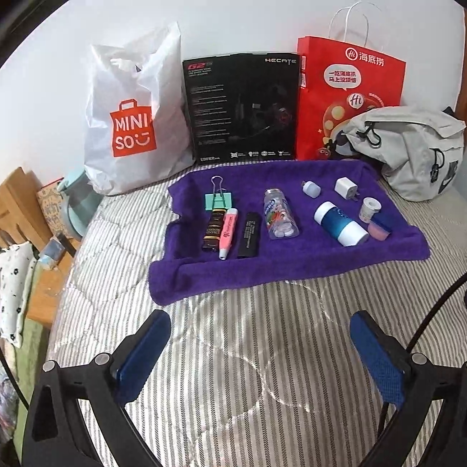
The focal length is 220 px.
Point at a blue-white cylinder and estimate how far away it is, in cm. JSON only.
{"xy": [340, 223], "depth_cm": 27.7}
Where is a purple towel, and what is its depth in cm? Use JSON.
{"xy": [227, 272], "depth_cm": 24.4}
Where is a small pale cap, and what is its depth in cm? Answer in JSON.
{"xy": [311, 187], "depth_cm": 34.6}
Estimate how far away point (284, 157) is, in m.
0.446
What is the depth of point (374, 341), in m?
0.082
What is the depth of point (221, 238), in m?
0.292
